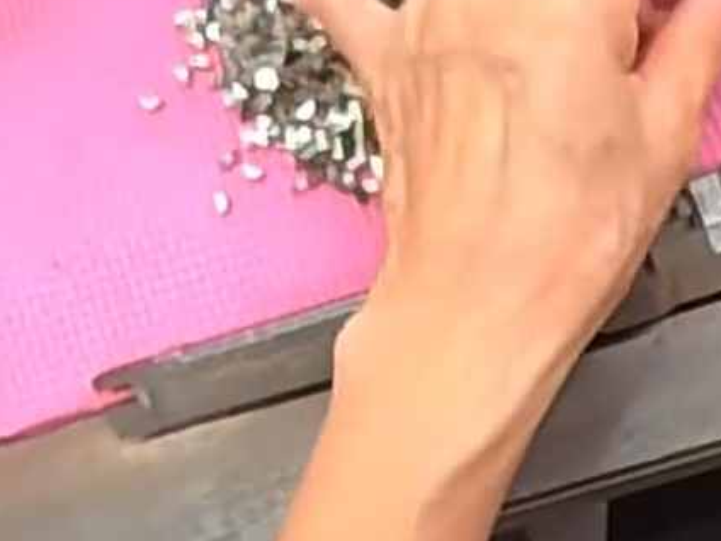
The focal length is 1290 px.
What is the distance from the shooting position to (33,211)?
41.0 cm

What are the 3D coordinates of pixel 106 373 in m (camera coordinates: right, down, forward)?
(-0.070, 0.030, 0.388)

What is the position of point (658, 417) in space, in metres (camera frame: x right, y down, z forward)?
(0.083, 0.041, 0.350)

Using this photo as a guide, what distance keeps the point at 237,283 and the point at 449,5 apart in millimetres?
120

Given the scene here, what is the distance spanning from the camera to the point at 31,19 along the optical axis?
1.392 feet

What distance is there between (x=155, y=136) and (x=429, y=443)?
15.4 centimetres

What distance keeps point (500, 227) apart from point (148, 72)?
15.5 centimetres

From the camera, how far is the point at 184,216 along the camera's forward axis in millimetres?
393

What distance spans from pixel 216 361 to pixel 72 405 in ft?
0.158

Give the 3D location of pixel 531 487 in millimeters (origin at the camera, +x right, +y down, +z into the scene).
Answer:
(48, 61, 361)

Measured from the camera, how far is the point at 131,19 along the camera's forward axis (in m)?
0.411

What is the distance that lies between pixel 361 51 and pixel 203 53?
85 mm

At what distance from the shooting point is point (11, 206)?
0.412 m

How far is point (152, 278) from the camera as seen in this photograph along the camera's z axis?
1.295 ft

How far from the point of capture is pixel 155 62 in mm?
406

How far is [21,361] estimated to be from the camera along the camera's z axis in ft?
1.308

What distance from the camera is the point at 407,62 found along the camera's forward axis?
0.314 m
